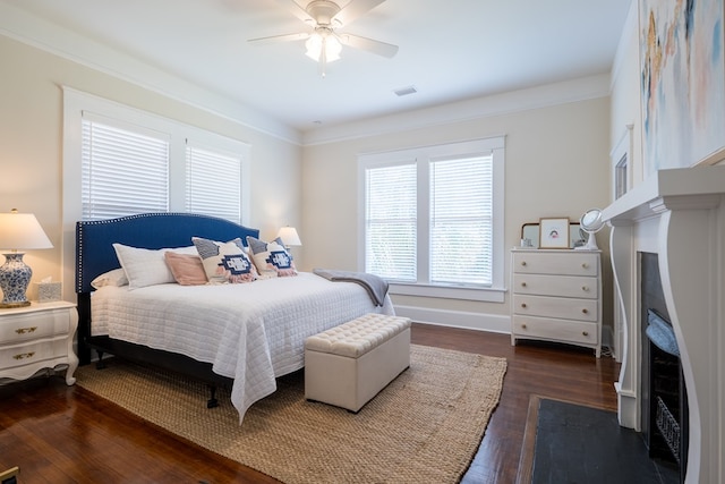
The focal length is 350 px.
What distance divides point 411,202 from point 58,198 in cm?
371

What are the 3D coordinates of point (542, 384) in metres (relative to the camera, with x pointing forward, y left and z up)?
(2.67, -1.36, -1.08)

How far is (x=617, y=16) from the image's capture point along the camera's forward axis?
2.68 metres

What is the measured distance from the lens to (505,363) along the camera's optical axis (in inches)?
121

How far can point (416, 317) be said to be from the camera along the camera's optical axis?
4668mm

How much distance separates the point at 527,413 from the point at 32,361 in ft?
11.0

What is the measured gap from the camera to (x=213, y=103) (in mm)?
4152

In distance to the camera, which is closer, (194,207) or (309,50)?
(309,50)

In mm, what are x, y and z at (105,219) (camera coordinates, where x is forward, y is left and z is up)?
(3262, 2378, 210)

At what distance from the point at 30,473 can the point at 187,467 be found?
2.34 ft

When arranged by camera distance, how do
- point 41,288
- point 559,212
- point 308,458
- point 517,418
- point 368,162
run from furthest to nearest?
point 368,162 → point 559,212 → point 41,288 → point 517,418 → point 308,458

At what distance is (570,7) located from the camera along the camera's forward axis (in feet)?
8.45

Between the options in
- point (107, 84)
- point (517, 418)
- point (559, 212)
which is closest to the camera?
point (517, 418)

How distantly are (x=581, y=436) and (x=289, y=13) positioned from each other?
11.0ft

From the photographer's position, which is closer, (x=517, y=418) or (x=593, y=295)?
(x=517, y=418)

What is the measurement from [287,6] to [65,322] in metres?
2.80

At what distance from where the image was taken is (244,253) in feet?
11.5

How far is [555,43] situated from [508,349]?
2.86 m

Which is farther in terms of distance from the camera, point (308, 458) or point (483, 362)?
point (483, 362)

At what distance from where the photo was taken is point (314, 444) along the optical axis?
1.86m

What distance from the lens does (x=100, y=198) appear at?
3225 millimetres

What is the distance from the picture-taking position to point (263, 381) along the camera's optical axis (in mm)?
2064

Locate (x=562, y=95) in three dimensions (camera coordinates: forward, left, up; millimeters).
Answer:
(3850, -2187, 1599)
